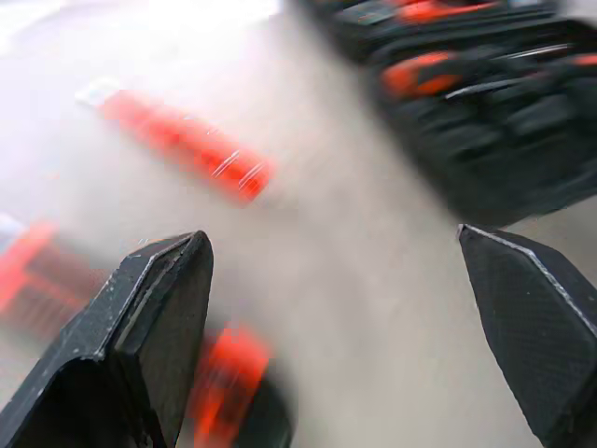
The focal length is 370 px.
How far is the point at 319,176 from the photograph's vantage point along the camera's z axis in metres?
0.204

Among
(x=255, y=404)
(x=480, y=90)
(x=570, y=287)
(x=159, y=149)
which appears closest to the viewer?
(x=570, y=287)

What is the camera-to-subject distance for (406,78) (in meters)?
0.229

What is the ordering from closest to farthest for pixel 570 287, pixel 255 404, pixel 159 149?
pixel 570 287, pixel 255 404, pixel 159 149

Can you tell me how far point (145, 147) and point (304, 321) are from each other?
124mm

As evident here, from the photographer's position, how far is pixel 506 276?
7.8 cm

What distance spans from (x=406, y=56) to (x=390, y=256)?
13.8cm

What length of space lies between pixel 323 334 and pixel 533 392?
0.320 ft

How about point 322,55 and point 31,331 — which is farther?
point 322,55

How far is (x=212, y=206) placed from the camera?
7.25 inches

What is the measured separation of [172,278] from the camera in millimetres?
69

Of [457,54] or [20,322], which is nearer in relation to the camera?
[20,322]

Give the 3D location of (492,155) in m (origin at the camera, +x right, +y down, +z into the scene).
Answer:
(0.115, -0.042, 0.221)

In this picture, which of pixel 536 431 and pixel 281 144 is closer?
pixel 536 431

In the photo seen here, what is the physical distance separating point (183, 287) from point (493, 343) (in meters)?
0.070

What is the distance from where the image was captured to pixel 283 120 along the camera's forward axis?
8.80 inches

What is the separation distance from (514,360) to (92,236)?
0.167 metres

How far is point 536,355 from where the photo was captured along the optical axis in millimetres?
68

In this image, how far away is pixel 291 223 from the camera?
18.7 centimetres

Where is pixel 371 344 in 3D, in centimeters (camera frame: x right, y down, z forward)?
(3.1, 5.2, 16.0)

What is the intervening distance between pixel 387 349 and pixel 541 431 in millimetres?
95

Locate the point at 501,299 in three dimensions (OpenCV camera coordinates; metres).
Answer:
(0.044, 0.016, 0.080)

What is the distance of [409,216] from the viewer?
198mm
